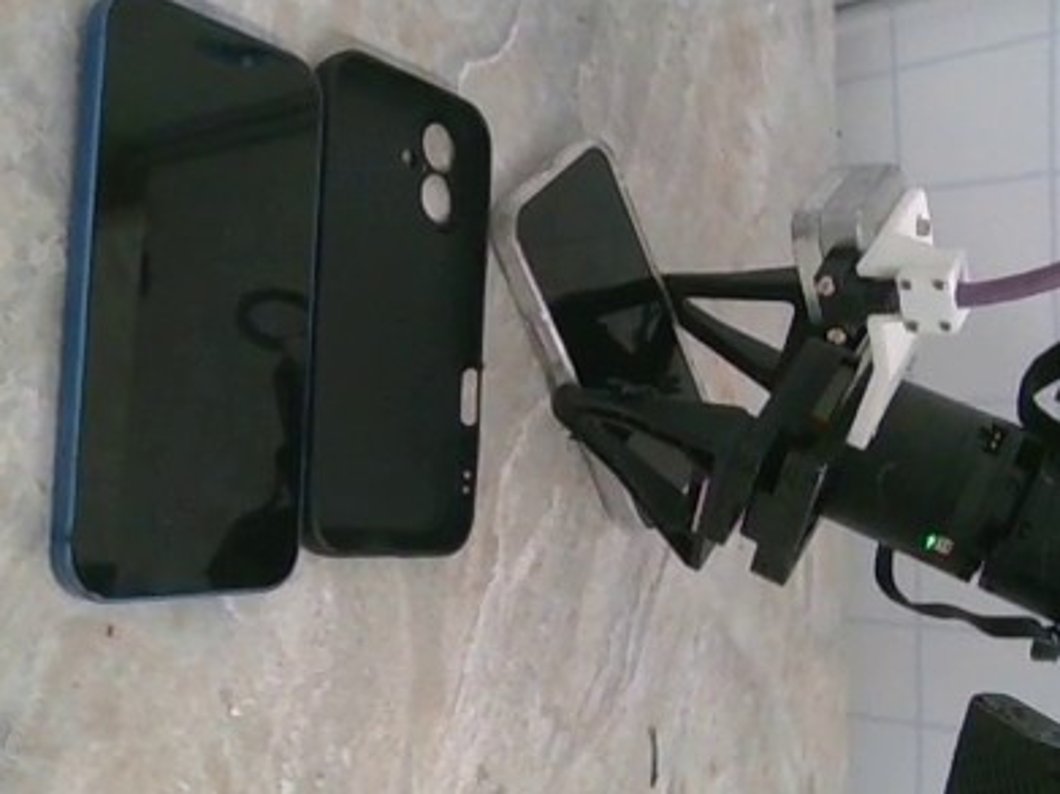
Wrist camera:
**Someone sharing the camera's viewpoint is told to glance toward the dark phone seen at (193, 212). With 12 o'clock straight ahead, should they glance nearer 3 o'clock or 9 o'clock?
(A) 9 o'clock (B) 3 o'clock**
A

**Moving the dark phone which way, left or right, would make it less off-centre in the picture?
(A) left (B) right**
B

